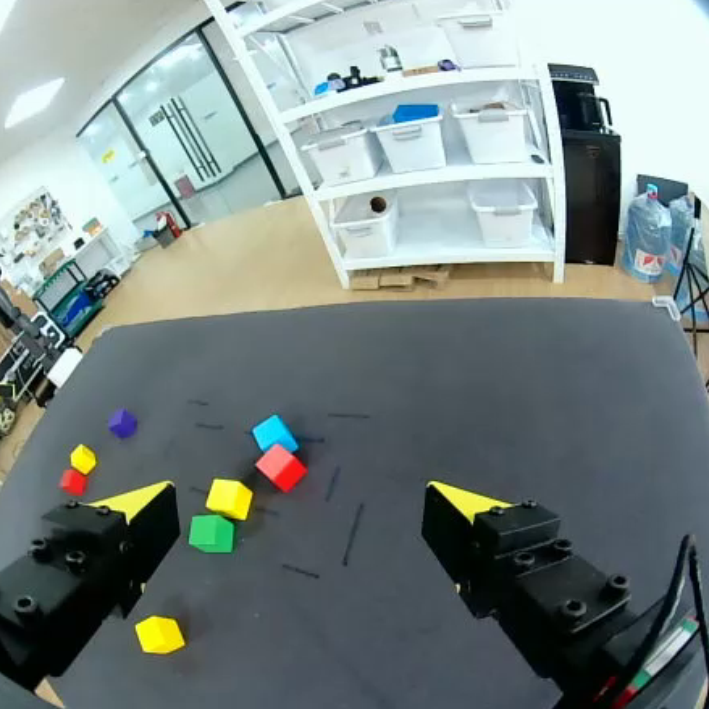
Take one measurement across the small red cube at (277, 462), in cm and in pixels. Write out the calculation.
Actual span ≈ 3.9 cm
Edge pixels: (266, 452), (296, 481)
Apparent span = √((296 − 266)² + (481 − 452)²) = 42 px
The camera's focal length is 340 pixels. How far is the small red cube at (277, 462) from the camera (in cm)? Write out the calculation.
Depth = focal length × actual span ÷ apparent span = 340 × 3.9 ÷ 42 = 31.6 cm
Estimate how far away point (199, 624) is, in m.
0.24
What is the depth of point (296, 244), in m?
2.44
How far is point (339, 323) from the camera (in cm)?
45.2
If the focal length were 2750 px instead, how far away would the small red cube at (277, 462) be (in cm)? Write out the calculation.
Depth = focal length × actual span ÷ apparent span = 2750 × 3.9 ÷ 42 = 255.4 cm
